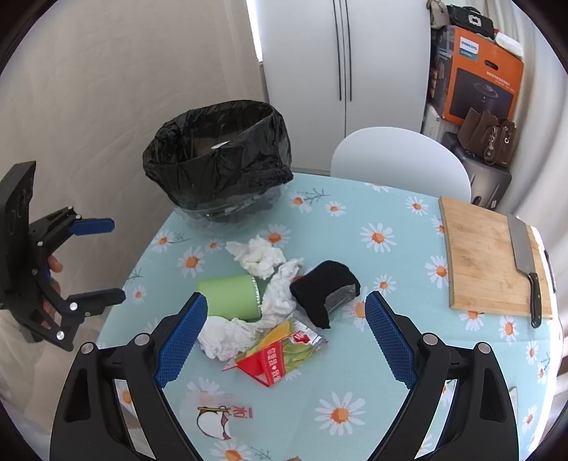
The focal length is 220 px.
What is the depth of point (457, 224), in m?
0.331
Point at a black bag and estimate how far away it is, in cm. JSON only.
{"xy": [216, 155], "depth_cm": 25.3}
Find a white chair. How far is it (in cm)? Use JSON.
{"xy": [397, 160], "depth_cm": 47.7}
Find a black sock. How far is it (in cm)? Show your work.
Location: (325, 287)
Opposite edges: (304, 310), (353, 273)
Apparent size = √((353 - 304)² + (310 - 273)²) = 61 px
Real size ≈ 7.9 cm
Depth = focal length × real size / apparent size = 220 × 7.9 / 61 = 28.5 cm
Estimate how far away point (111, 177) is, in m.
0.451
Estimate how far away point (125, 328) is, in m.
0.304
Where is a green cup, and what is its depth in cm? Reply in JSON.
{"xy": [229, 296], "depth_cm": 27.9}
